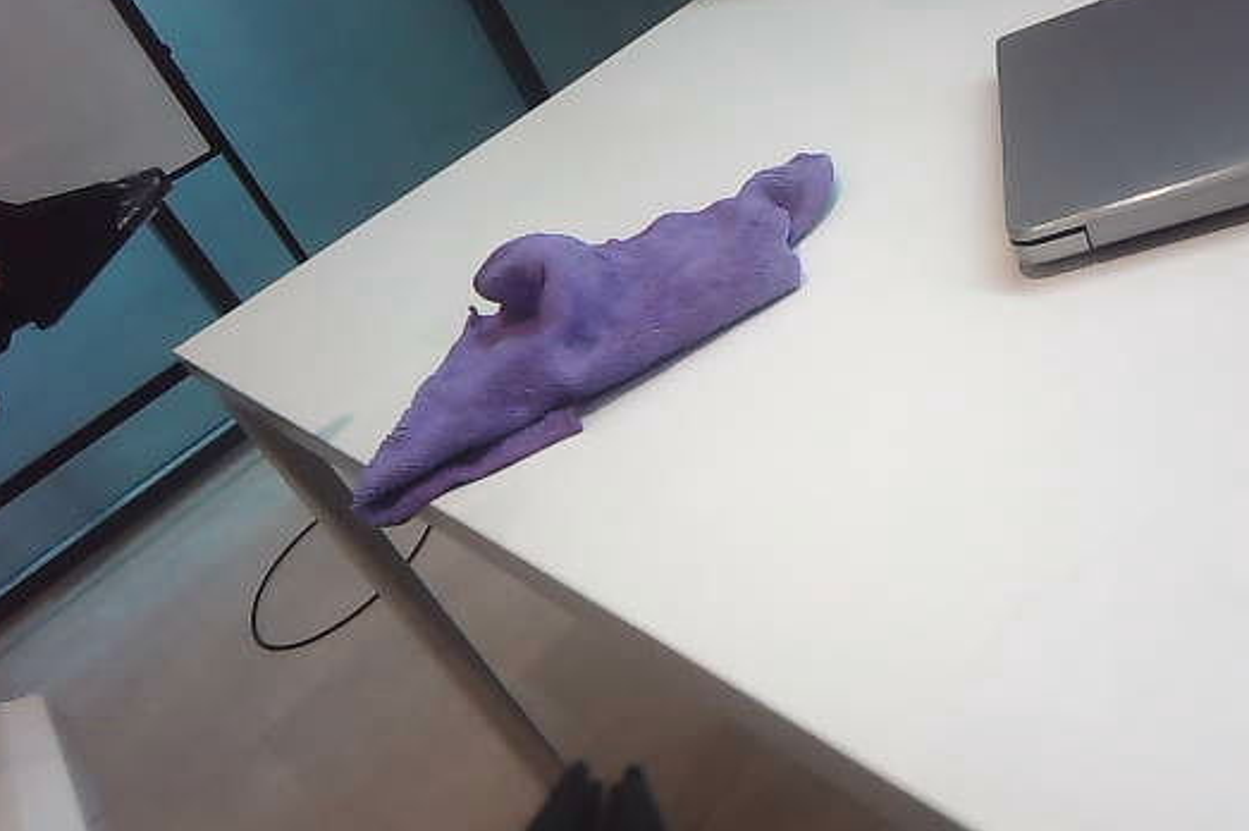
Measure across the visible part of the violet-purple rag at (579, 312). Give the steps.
Physical span ≈ 25.9 cm
Edge pixels: (380, 444), (820, 154)
Apparent span = √((820 - 380)² + (444 - 154)²) = 527 px
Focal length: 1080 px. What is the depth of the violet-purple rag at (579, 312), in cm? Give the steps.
Distance = focal length · physical span / apparent span = 1080 · 25.9 / 527 = 53.1 cm
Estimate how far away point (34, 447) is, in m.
2.702
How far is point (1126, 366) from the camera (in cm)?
34.2
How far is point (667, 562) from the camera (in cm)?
36.2
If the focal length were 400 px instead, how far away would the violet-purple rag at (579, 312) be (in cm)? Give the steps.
Distance = focal length · physical span / apparent span = 400 · 25.9 / 527 = 19.7 cm
